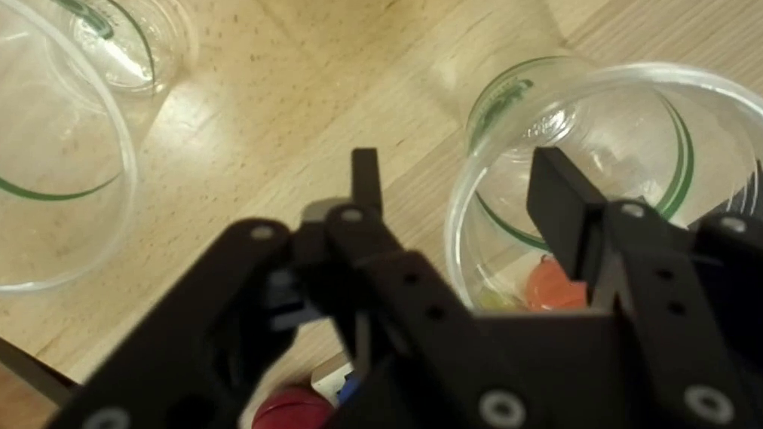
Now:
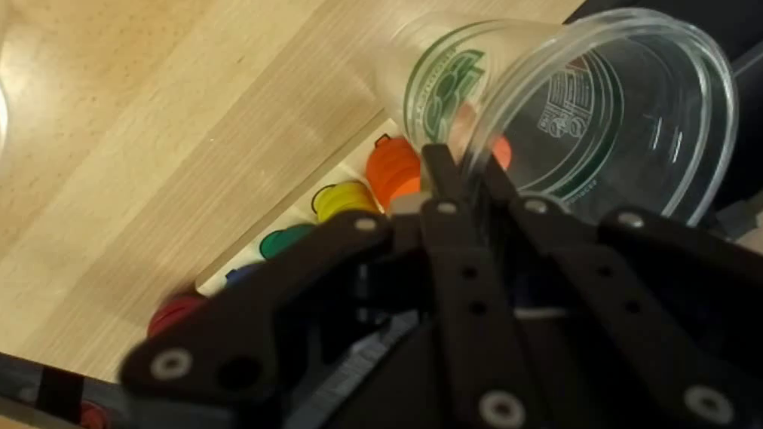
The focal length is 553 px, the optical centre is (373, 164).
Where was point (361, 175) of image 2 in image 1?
[520, 288]
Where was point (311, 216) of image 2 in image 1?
hidden
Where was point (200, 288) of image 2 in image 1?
[315, 384]
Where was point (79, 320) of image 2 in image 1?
hidden
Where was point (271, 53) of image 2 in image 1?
[434, 139]
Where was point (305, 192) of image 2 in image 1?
hidden
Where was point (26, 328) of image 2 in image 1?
hidden
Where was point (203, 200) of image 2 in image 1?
hidden
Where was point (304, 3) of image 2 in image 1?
[481, 88]
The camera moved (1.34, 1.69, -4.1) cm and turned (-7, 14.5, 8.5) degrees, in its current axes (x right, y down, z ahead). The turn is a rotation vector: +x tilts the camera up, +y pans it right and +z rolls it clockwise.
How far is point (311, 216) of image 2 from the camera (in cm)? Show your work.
Same point in image 1: hidden, so can't triangulate
Depth by eye ~ 34.8 cm
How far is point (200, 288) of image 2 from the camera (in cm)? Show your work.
Same point in image 1: (315, 384)
Lens distortion: small
Without the rotation = (315, 384) rotated by (7, -14.5, -8.5) degrees = (202, 335)
Parallax in y = 335 - 288 = 47 px
Pixels from centre = 335 - 164 = 171 px
Depth = (focal length * move down - pixels from centre * move ahead) / parallax = (553 * 1.69 - 171 * (-4.1)) / 47 = (934.57 - (-701.1)) / 47 = 1635.67 / 47 = 34.8 cm
